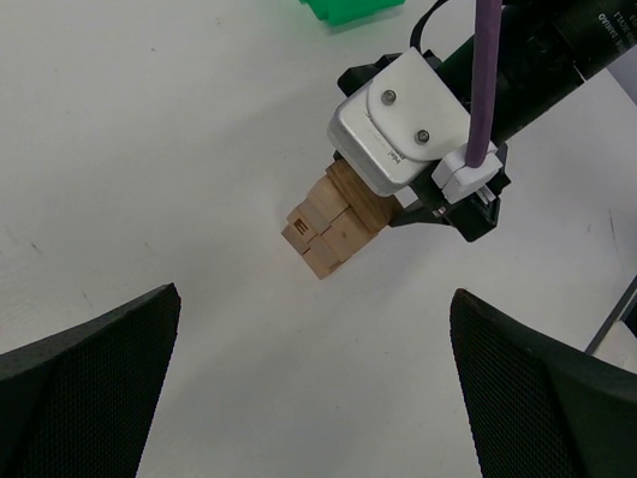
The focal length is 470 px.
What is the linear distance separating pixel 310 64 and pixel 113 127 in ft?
0.744

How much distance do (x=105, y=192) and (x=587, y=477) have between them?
1.388 feet

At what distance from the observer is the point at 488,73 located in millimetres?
145

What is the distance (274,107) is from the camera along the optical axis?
50.1cm

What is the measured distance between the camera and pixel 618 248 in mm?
616

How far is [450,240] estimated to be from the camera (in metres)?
0.527

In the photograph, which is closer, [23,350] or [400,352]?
[23,350]

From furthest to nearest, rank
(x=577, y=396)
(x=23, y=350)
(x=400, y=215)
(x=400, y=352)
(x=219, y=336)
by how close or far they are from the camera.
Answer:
(x=400, y=352), (x=219, y=336), (x=400, y=215), (x=23, y=350), (x=577, y=396)

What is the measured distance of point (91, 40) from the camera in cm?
45.4

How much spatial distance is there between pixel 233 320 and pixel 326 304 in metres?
0.090

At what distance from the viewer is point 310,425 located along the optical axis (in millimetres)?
416

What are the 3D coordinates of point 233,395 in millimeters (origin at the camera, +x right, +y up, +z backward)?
(-72, -134, -402)

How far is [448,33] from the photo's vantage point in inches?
24.75

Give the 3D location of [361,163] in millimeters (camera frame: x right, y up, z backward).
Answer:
(17, 30, -190)

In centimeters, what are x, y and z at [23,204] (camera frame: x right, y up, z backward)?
(-24.4, 2.8, -39.2)

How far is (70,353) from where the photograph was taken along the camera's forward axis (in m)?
0.092

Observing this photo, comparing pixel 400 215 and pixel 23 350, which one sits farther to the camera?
pixel 400 215

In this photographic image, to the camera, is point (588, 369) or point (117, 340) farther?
point (117, 340)

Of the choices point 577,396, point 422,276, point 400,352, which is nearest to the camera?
point 577,396

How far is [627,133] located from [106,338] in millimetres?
808

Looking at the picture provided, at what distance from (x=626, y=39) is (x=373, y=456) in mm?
374

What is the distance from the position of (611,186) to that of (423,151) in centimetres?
60.1

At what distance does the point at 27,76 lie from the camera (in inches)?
16.69
